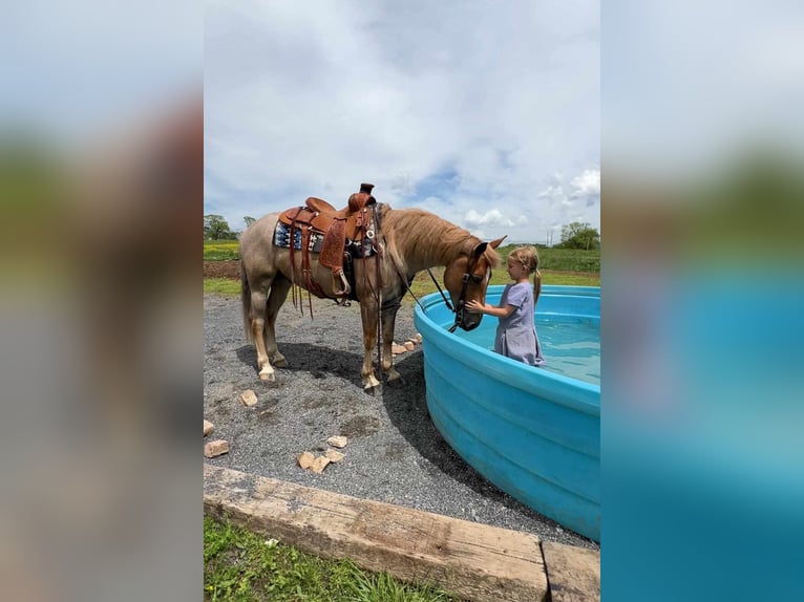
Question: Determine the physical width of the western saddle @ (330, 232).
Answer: Close to 64.7 cm.

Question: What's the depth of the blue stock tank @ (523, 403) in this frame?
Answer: Its depth is about 194.3 cm.

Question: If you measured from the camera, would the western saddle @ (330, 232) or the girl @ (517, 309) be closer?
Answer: The girl is nearer the lens.

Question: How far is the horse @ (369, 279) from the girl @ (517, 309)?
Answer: roughly 115.6 cm

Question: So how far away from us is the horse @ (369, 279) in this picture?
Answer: 323.4 cm.

